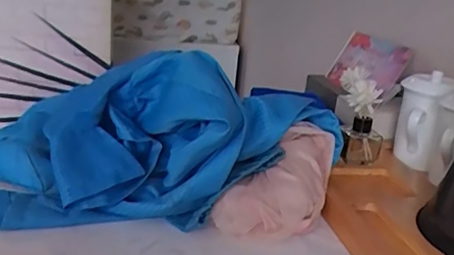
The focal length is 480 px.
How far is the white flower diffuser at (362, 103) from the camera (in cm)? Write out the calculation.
Edge pixels: (359, 66), (361, 164)
Physical span ≈ 12.7 cm
Apparent span = √((361 − 359)² + (164 − 66)²) = 98 px
Distance from the camera = focal length × physical span / apparent span = 480 × 12.7 / 98 = 62.2 cm
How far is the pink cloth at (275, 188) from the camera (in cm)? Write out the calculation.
Edge pixels: (231, 234), (331, 134)
Physical span ≈ 15.0 cm
Apparent span = √((331 − 231)² + (234 − 134)²) = 141 px
Distance from the camera = focal length × physical span / apparent span = 480 × 15.0 / 141 = 51.1 cm
